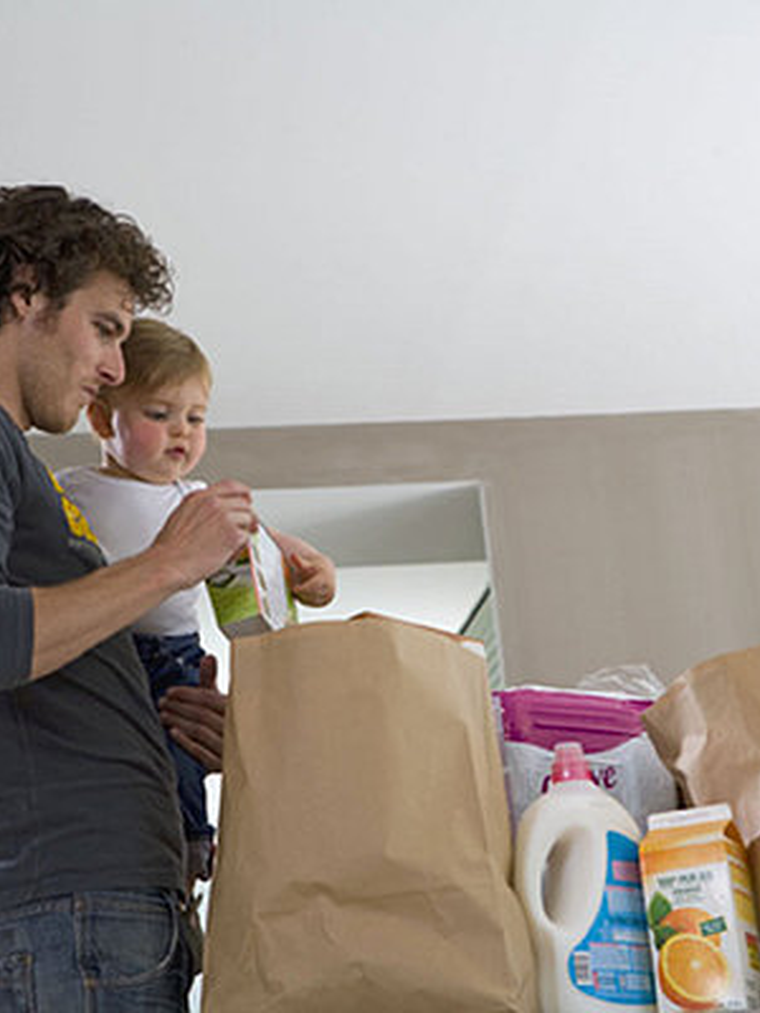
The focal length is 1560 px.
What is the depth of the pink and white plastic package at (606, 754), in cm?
138.2
